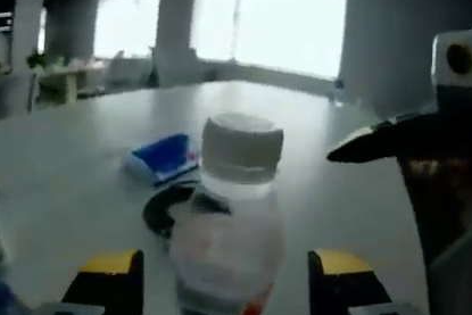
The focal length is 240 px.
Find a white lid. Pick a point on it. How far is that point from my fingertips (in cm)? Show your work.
Where the fingertips would meet: at (218, 243), depth ~ 12.4 cm
White lid: at (242, 144), depth ~ 8.2 cm
Ahead = object depth - fingertip depth = 8.2 - 12.4 = -4.2 cm
Right of the fingertips ~ 0.9 cm
Down from the fingertips ~ -5.2 cm
Distance = sqrt(ahead**2 + right**2 + down**2) = sqrt((-4.2)**2 + 0.9**2 + (-5.2)**2) = 6.7 cm
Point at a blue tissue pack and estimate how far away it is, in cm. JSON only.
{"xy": [170, 157], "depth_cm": 42.2}
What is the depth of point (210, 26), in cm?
247.3
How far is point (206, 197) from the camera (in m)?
0.094
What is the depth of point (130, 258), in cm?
9.5
